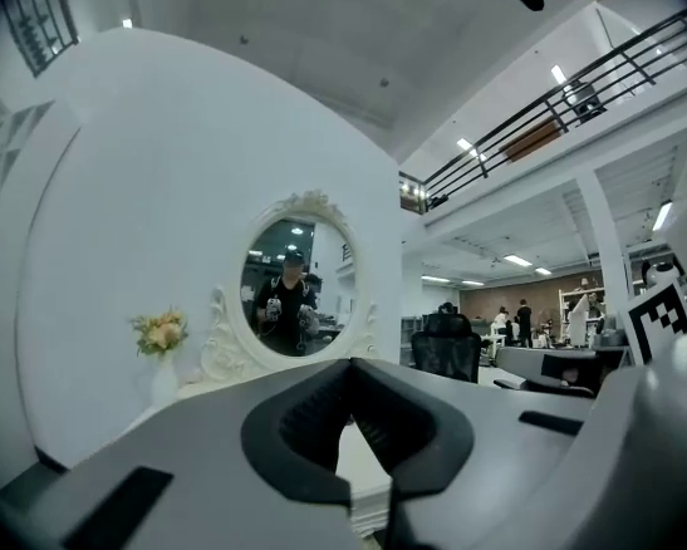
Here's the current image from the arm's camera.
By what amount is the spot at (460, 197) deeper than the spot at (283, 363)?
1.918 m more distance.
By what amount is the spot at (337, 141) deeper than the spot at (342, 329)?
0.123 m more distance.
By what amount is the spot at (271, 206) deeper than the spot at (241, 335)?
0.102 m more distance.
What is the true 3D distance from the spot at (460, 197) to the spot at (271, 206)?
Best guess: 2.964 m.
